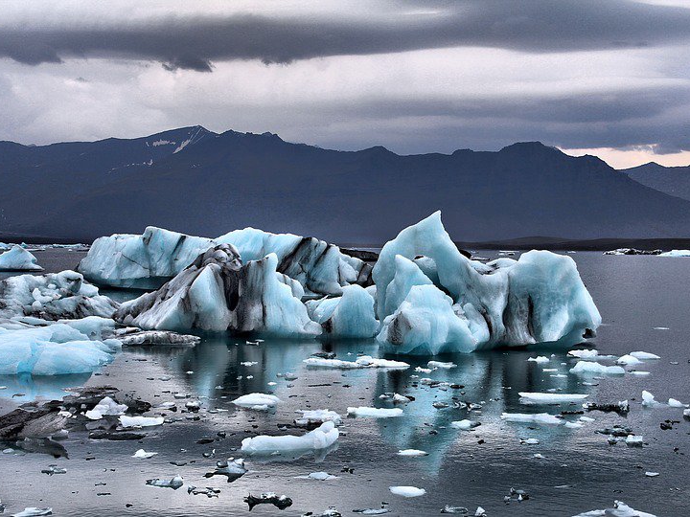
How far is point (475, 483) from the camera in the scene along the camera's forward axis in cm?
1003

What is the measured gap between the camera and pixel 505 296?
878 inches

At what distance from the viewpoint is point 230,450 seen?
11.3 metres

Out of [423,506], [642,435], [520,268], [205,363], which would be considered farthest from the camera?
[520,268]

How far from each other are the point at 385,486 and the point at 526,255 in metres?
13.7

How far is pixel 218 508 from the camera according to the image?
904cm

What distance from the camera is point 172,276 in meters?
44.3

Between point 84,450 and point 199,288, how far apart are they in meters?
12.7

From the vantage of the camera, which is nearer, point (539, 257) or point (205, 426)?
point (205, 426)

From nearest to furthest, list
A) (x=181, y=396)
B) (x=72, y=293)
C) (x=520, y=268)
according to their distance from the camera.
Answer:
1. (x=181, y=396)
2. (x=520, y=268)
3. (x=72, y=293)

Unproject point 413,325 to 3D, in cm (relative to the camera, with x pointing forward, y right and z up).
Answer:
(1999, 156, -153)

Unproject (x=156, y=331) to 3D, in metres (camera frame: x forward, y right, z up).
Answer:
(23.44, -4.96, -1.93)

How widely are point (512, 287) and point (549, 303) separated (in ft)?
3.37

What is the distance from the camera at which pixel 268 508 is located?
909 centimetres

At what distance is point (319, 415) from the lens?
43.5 ft

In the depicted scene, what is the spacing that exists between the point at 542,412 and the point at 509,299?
8.73 m

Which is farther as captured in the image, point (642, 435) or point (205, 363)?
point (205, 363)

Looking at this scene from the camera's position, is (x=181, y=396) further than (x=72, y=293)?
No

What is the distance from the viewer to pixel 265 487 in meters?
9.80

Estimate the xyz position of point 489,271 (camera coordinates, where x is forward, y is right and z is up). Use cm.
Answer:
(2384, 391, -35)

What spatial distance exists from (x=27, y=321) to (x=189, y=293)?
421cm

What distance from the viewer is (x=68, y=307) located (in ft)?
87.7

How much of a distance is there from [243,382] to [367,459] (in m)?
6.03
